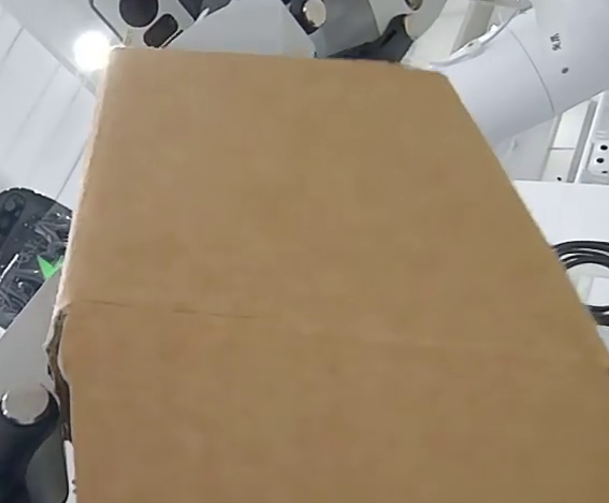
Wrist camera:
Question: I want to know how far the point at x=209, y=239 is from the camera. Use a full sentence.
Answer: The point at x=209, y=239 sits 8 cm from the camera.

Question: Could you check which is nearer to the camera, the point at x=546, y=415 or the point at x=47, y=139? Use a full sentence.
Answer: In the comparison between the point at x=546, y=415 and the point at x=47, y=139, the closer to the camera is the point at x=546, y=415.

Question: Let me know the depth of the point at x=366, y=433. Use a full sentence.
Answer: The point at x=366, y=433 has a depth from the camera of 7 cm.

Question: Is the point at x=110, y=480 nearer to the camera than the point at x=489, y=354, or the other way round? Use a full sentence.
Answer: For the point at x=489, y=354 versus the point at x=110, y=480, closer to the camera is the point at x=110, y=480.

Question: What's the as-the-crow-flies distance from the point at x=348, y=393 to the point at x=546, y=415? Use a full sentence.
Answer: A string stretched from the point at x=348, y=393 to the point at x=546, y=415 would measure 3 cm.

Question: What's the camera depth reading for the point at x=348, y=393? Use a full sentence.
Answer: The point at x=348, y=393 lies at roughly 8 cm from the camera.

